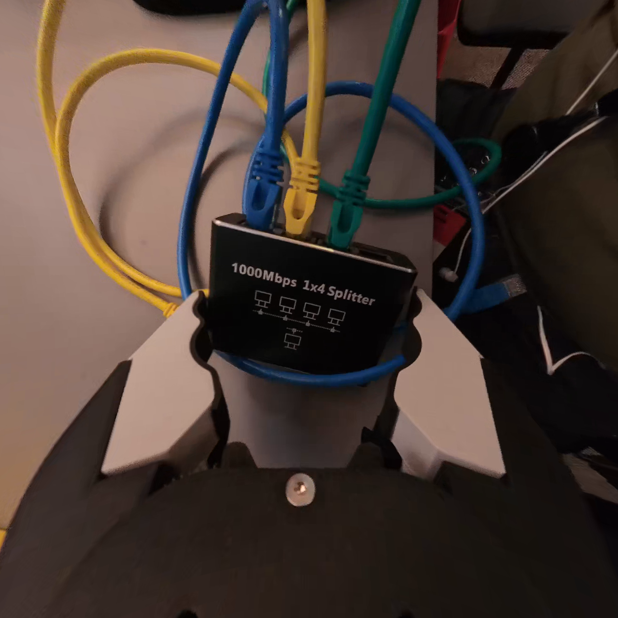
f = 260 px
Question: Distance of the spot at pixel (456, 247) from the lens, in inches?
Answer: Approximately 10.6 in

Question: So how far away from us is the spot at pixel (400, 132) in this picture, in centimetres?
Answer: Approximately 15.6 cm

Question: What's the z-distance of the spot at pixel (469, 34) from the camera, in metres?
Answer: Approximately 0.284 m

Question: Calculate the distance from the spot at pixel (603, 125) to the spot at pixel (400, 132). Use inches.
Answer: Approximately 4.6 in

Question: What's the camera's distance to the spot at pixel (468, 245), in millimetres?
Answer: Approximately 262 mm

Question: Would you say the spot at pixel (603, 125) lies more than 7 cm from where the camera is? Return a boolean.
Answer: True

